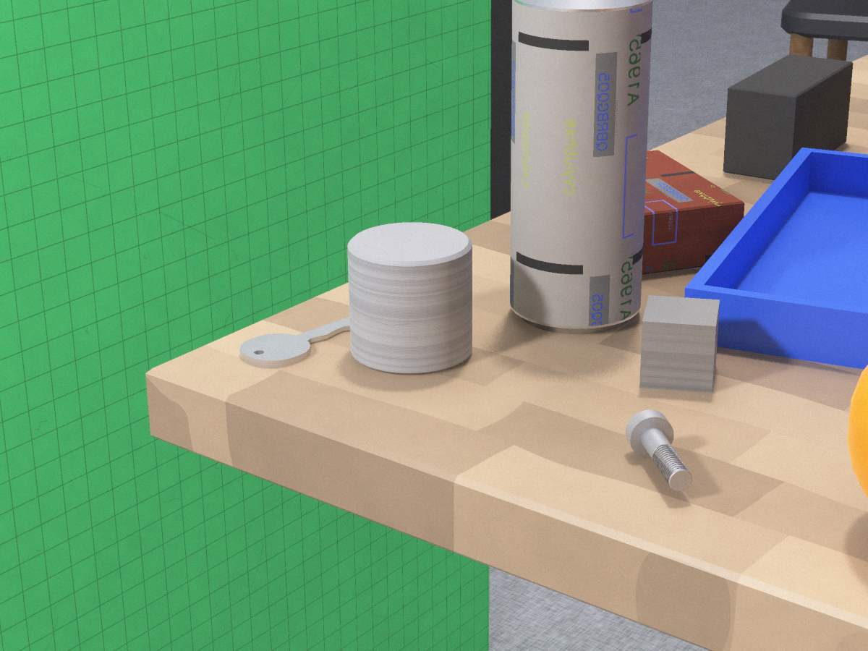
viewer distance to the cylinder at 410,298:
61.4 cm
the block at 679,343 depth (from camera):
60.5 cm
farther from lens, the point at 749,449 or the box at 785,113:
the box at 785,113
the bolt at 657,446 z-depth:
54.6 cm
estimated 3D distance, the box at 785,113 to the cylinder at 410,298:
30.0 cm
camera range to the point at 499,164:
259.4 cm
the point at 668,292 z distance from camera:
70.4 cm
